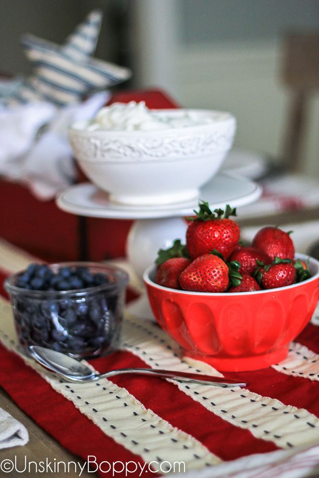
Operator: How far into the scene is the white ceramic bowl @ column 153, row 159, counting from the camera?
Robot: 753 mm
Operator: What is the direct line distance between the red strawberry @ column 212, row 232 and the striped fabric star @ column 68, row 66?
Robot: 623 mm
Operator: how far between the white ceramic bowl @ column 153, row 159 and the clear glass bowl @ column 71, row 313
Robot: 164 mm
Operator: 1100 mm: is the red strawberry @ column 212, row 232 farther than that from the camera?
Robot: no
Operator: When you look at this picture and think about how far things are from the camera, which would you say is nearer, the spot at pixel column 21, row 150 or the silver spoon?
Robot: the silver spoon
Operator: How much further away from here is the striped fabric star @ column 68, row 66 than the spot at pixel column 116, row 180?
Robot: 440 mm
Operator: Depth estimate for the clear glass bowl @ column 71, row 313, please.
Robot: 716 mm
